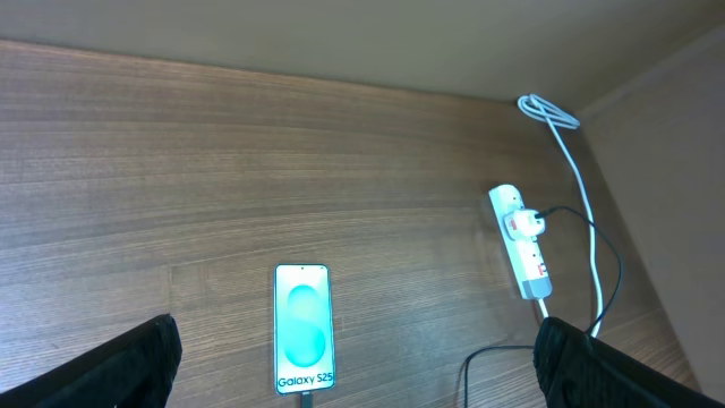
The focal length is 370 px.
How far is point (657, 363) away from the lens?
0.715 meters

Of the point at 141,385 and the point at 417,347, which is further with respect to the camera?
the point at 417,347

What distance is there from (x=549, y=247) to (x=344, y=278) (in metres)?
0.435

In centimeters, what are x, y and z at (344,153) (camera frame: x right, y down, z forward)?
(-2.9, -7.9, 56.4)

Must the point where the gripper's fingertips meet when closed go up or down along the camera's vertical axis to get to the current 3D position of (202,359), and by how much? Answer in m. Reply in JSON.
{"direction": "down", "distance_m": 0.129}

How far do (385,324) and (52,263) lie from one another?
374 mm

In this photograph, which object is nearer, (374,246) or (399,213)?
(374,246)

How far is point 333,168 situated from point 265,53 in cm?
18.9

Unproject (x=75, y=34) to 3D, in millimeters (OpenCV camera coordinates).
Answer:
(-338, -200, 426)

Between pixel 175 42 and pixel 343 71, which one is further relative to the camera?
pixel 343 71

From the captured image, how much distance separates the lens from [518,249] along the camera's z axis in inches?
24.79

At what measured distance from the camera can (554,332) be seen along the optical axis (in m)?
0.088

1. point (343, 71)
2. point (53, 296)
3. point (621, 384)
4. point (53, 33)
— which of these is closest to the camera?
point (621, 384)

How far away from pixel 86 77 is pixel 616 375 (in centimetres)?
56.0

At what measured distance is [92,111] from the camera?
1.391ft

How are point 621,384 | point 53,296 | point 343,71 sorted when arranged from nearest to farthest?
point 621,384 < point 53,296 < point 343,71

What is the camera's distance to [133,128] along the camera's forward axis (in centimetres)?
43.8

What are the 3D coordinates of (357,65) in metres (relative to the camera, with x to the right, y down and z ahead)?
(-0.010, -0.225, 0.592)

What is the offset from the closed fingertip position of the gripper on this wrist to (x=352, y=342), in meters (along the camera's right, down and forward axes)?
(-0.012, 0.139, 0.365)

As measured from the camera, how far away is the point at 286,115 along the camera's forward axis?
1.778 ft

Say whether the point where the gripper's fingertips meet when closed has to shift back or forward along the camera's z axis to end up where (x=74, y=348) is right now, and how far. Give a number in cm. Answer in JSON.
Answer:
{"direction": "forward", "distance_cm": 24.5}

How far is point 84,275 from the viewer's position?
0.364 meters

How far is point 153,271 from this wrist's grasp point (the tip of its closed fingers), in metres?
0.375

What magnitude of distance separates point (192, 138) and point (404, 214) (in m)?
0.318

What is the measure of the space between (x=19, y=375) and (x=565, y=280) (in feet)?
2.537

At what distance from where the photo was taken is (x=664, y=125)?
776 mm

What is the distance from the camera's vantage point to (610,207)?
33.30 inches
